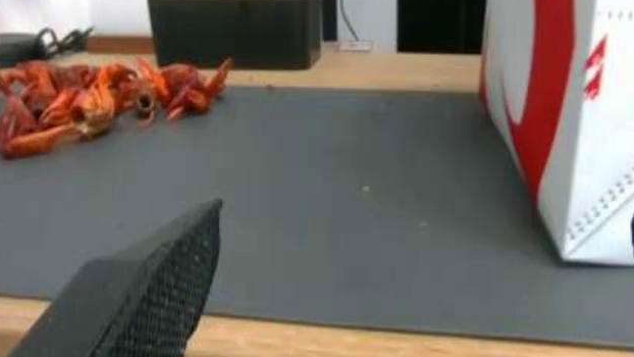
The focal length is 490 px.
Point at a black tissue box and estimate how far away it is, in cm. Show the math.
Position in the image: (267, 31)
Edge pixels: (152, 31), (320, 31)
Size in pixels = 320 - 152 = 168 px
Actual size: about 24.1 cm
Distance = focal length * actual size / size in pixels = 490 * 24.1 / 168 = 70.3 cm
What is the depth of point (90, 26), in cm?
85.4
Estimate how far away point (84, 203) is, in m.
0.333
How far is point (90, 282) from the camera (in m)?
0.087
